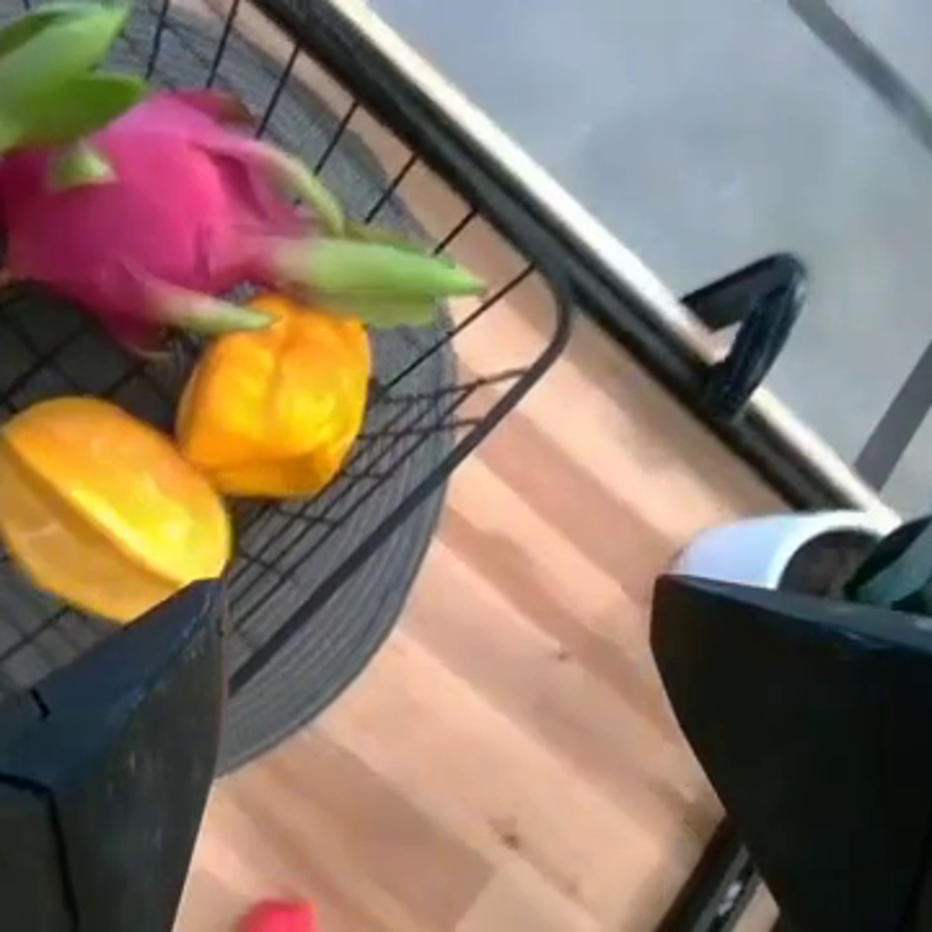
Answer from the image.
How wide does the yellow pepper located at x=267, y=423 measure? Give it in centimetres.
About 6.9 cm, judging by the image.
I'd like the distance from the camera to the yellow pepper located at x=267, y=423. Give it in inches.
That's 12.9 in.
